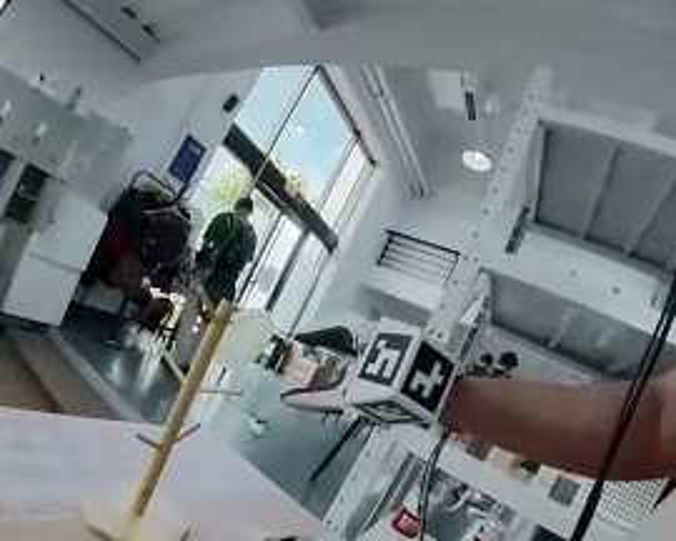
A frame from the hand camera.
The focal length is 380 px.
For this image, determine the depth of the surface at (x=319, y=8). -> approximately 2.09 m
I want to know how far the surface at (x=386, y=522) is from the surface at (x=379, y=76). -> approximately 5.53 m
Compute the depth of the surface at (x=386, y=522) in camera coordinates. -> approximately 1.01 m
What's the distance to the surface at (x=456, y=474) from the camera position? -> approximately 0.68 m
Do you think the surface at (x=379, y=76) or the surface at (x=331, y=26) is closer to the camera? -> the surface at (x=331, y=26)
